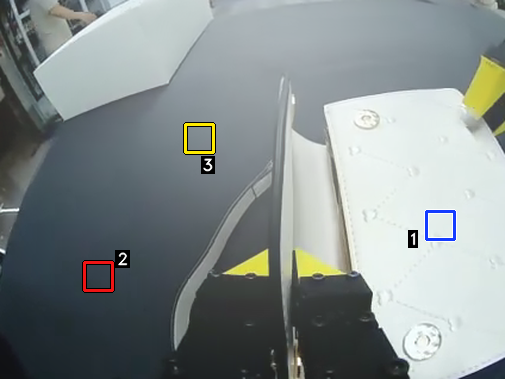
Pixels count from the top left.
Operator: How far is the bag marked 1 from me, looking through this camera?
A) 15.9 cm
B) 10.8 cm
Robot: B)
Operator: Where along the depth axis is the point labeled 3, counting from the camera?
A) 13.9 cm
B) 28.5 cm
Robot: B)
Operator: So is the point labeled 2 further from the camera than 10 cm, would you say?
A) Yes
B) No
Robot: A)
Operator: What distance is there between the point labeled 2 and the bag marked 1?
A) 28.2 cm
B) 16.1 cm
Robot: A)
